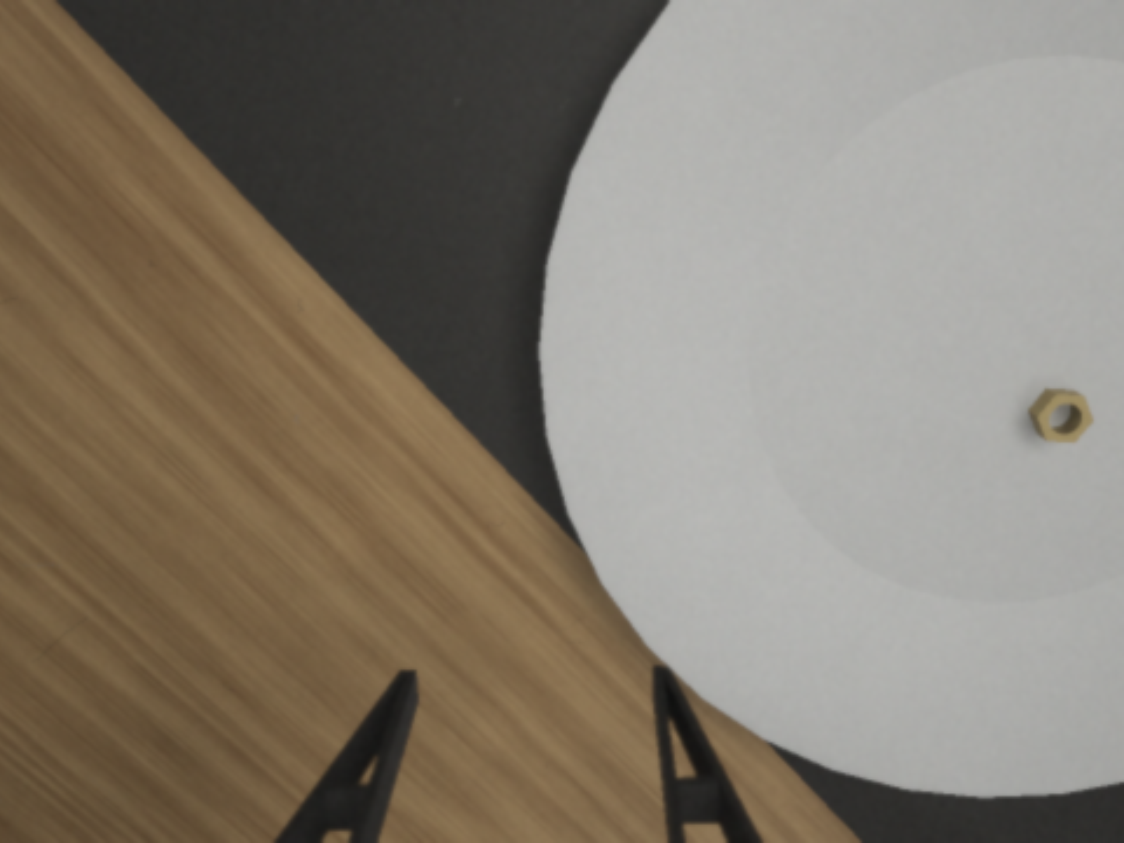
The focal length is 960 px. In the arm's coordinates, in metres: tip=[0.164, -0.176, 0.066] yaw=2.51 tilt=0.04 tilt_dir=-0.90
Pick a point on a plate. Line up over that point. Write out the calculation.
Plate: at (898, 338)
Going straight down, the gripper lands at: (569, 487)
Offset right in the picture ≈ 0.086 m
Offset up in the picture ≈ 0.037 m
Picture right, in the arm's axes = (cos(yaw), sin(yaw)) = (cos(2.51), sin(2.51)) = (-0.807, 0.590)
Picture up, in the arm's axes = (-sin(yaw), cos(yaw)) = (-0.590, -0.807)
Move = offset right × picture right + offset up × picture up = 0.086 × (-0.807, 0.590) + 0.037 × (-0.590, -0.807) = (-0.091, 0.021) m
New position = tip + move = (0.164, -0.176) + (-0.091, 0.021) = (0.073, -0.155) m
Length of the move = √((-0.091)² + 0.021²) = 0.093 m
Lined up before moving (within 0.02 m)? 0.093 ≥ 0.02, so no
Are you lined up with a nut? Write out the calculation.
Nut: at (1073, 422)
Going straight down, the gripper lands at: (569, 487)
Offset right in the picture ≈ 0.133 m
Offset up in the picture ≈ 0.014 m
Picture right, in the arm's axes = (cos(yaw), sin(yaw)) = (cos(2.51), sin(2.51)) = (-0.807, 0.590)
Picture up, in the arm's axes = (-sin(yaw), cos(yaw)) = (-0.590, -0.807)
Move = offset right × picture right + offset up × picture up = 0.133 × (-0.807, 0.590) + 0.014 × (-0.590, -0.807) = (-0.116, 0.067) m
New position = tip + move = (0.164, -0.176) + (-0.116, 0.067) = (0.048, -0.109) m
Length of the move = √((-0.116)² + 0.067²) = 0.134 m
Lined up (within 0.02 m)? 0.134 ≥ 0.02, so no
